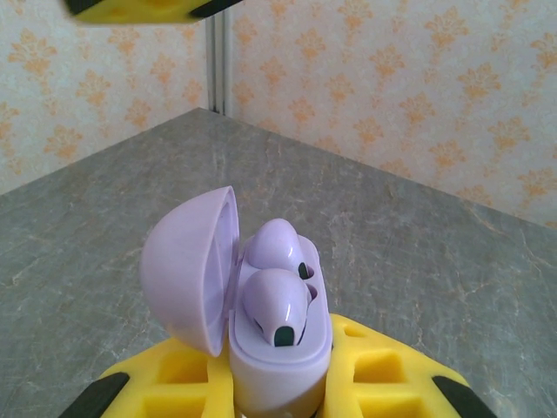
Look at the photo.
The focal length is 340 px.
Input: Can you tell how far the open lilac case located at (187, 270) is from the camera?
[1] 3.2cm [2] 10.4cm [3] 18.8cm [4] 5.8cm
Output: 4
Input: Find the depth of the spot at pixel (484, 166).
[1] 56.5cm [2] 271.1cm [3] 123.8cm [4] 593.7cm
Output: 1
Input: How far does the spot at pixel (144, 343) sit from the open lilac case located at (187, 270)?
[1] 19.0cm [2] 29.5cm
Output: 2
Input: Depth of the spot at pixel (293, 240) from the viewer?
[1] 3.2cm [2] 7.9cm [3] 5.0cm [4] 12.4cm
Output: 2
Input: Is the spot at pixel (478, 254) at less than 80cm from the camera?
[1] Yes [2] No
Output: 1
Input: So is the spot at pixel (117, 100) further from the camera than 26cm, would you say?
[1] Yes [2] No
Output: 1
